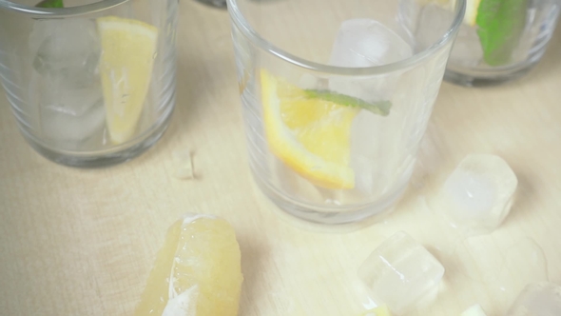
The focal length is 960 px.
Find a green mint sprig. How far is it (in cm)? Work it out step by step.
Pixel: (350, 101)
Edges: (304, 91), (389, 109)
Apparent size = sqrt((389 - 304)**2 + (109 - 91)**2) = 87 px
Real size ~ 3.2 cm
Depth = focal length * real size / apparent size = 960 * 3.2 / 87 = 35.3 cm
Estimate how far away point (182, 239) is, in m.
0.364
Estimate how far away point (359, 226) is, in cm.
39.6
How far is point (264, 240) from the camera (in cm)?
39.0
